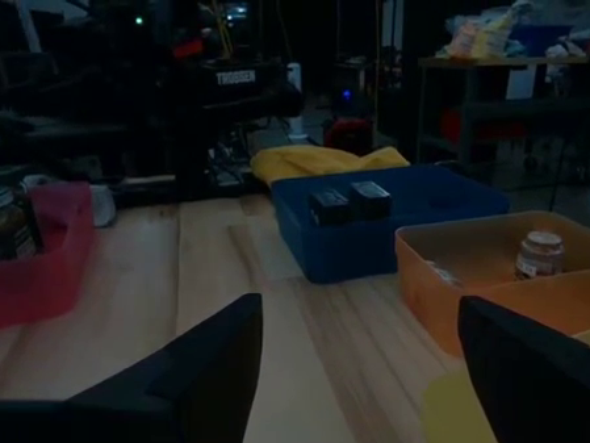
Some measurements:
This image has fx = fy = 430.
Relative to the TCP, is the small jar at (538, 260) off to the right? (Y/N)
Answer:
Y.
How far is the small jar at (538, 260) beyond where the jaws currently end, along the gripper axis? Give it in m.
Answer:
0.278 meters.
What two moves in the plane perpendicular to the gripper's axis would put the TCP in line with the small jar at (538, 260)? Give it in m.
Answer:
Right by 0.193 meters, down by 0.106 meters.
